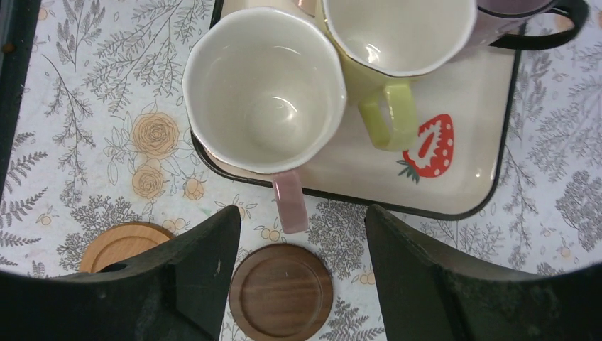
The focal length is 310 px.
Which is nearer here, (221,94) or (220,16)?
(221,94)

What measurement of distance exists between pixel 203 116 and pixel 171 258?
91 mm

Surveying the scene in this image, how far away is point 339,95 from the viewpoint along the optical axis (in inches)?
6.21

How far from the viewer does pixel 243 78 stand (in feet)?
0.584

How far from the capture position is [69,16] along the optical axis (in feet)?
0.851

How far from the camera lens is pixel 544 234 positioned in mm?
287

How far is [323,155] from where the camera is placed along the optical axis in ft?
0.884

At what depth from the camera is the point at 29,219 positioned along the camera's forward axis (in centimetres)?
25.7

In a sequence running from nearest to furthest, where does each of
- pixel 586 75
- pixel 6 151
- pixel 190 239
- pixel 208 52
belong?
pixel 190 239 → pixel 208 52 → pixel 6 151 → pixel 586 75

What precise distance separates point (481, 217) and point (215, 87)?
0.259 m

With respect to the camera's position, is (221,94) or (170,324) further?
(221,94)

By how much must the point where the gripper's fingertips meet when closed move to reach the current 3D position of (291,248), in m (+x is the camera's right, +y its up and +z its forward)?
(-0.010, -0.046, 0.117)

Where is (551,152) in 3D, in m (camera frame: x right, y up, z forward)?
(0.234, 0.021, 0.288)

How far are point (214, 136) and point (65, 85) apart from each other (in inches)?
7.76

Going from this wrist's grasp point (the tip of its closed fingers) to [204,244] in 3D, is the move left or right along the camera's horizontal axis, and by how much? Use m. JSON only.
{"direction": "left", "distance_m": 0.031}

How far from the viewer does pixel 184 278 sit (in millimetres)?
82

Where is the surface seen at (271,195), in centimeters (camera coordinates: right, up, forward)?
(-2.9, -1.8, 27.1)

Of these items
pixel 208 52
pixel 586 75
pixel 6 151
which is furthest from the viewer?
pixel 586 75

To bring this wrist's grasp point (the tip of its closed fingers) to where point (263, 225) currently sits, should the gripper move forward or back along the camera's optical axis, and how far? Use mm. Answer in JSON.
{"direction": "forward", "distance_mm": 121}

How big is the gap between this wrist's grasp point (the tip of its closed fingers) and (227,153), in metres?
0.047

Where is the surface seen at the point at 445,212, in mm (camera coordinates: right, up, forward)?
(123, -33, 265)

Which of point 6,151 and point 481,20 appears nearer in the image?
point 481,20

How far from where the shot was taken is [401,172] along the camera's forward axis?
0.274m

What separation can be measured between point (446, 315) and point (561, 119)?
320 millimetres

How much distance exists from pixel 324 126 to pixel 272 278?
0.521 feet

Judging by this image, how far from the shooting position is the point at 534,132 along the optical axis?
28.7cm

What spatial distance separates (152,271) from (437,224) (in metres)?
0.263
